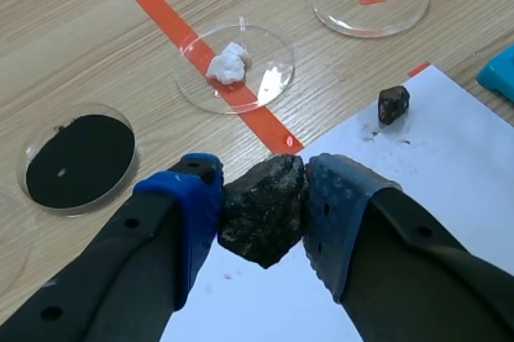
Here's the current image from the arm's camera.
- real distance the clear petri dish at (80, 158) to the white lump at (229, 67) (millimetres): 125
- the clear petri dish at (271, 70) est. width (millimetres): 91
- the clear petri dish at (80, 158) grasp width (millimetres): 87
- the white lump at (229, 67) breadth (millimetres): 26
